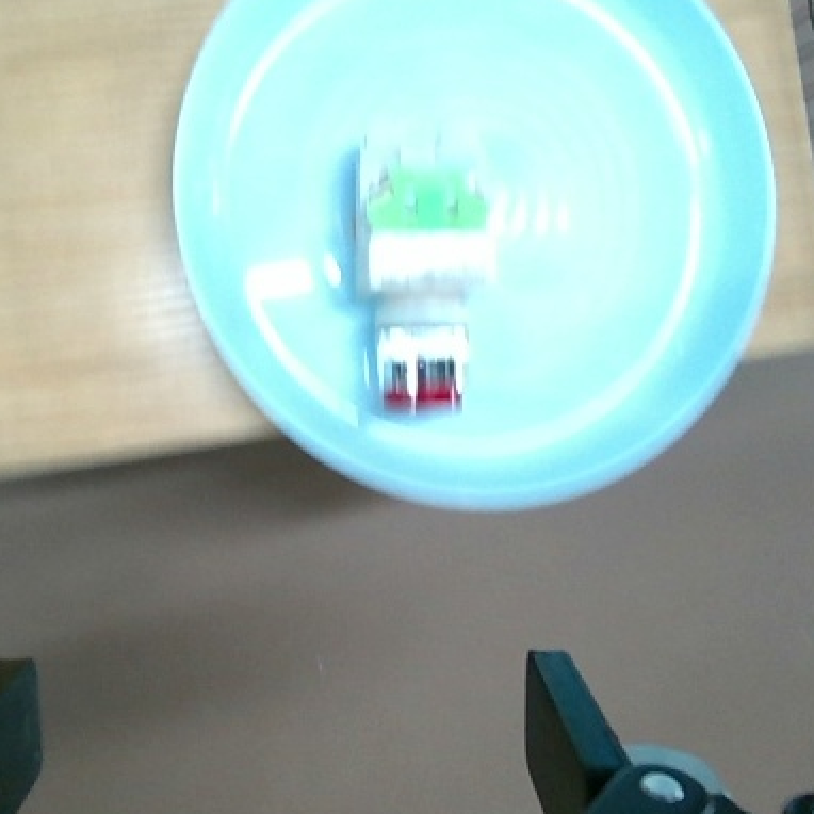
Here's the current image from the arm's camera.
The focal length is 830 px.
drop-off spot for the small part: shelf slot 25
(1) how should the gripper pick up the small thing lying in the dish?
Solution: close gently on its sides and lift straight up so it doesn't knock the rim.
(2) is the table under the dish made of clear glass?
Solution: no, the table has a light wood-look surface.
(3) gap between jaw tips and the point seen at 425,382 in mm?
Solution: 95 millimetres
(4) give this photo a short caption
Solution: small gadget in a round dish
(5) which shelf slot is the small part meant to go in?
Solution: shelf slot 25
